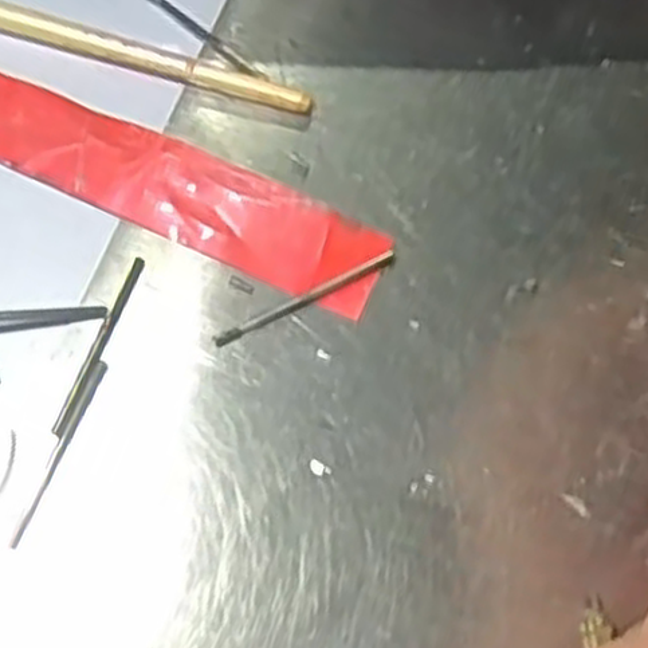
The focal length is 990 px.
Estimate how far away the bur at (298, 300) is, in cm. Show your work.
Edge pixels: (212, 344), (395, 255)
Real size ≈ 4.4 cm
Size in pixels = √((395 - 212)² + (344 - 255)²) = 203 px
Distance from the camera = focal length · real size / size in pixels = 990 · 4.4 / 203 = 21.5 cm
